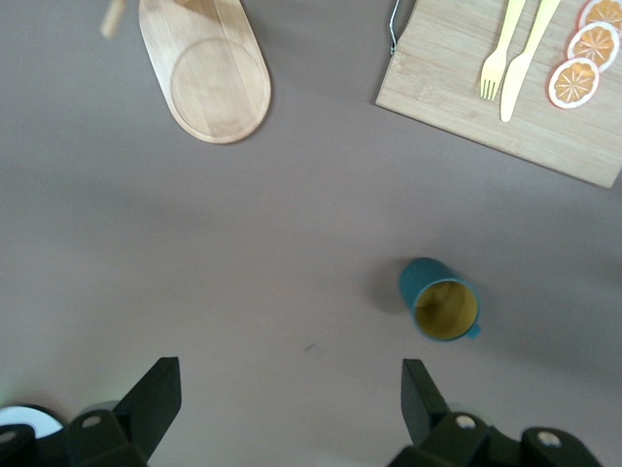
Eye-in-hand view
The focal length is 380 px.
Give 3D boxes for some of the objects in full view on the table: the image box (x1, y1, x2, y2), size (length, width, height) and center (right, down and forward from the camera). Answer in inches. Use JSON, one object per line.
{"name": "blue mug", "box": [399, 258, 480, 341], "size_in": [3.6, 3.2, 3.6], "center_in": [6.6, 3.2, 19.5]}

